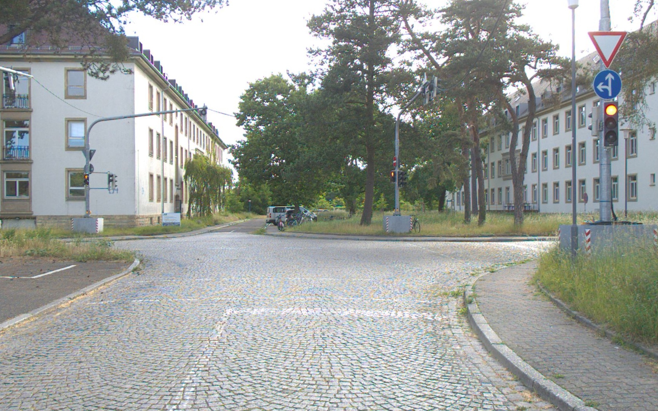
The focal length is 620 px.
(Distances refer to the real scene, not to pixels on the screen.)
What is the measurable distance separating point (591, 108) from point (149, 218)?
41.9 meters

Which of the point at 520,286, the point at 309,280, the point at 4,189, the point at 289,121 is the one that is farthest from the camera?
the point at 289,121

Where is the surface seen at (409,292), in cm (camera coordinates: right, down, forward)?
(150, 155, 1161)

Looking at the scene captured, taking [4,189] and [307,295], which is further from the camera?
[4,189]

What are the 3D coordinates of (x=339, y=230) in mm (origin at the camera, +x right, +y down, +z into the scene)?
(650, 1406, 37027)

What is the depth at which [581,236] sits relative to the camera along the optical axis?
1270 centimetres

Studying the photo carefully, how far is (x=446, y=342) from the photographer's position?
747 centimetres

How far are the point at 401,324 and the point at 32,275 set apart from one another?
30.9ft

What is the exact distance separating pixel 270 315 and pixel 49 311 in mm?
3806

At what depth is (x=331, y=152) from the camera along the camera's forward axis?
38308 mm

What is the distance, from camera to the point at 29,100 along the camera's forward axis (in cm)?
4426

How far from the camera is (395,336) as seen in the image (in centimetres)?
767

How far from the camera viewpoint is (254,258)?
62.9 feet

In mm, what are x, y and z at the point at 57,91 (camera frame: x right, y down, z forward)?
(-19500, -7809, 44512)

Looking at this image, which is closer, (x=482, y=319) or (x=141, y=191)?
(x=482, y=319)

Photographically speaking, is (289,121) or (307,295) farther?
(289,121)

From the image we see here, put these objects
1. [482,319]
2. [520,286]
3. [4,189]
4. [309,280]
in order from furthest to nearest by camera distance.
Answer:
[4,189] > [309,280] > [520,286] > [482,319]

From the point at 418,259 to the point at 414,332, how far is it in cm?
1151

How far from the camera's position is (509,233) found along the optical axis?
1314 inches

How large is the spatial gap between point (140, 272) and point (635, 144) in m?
48.6

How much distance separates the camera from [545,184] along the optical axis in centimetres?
7113

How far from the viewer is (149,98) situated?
49502mm

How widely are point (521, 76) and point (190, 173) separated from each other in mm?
39917
